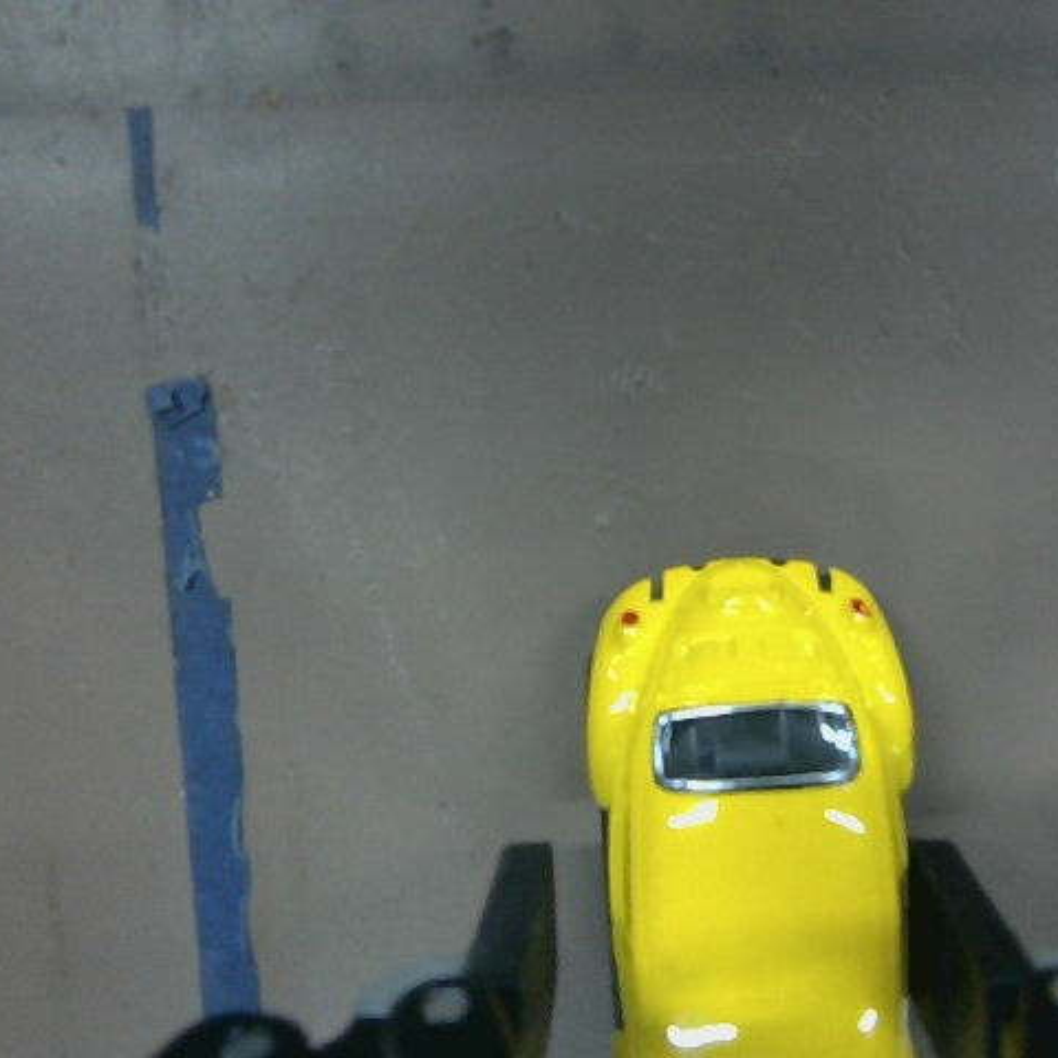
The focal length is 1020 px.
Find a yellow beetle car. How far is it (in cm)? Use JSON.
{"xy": [750, 728], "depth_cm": 13.2}
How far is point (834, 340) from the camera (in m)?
0.155
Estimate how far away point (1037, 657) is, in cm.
16.0
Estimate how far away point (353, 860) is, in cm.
16.8
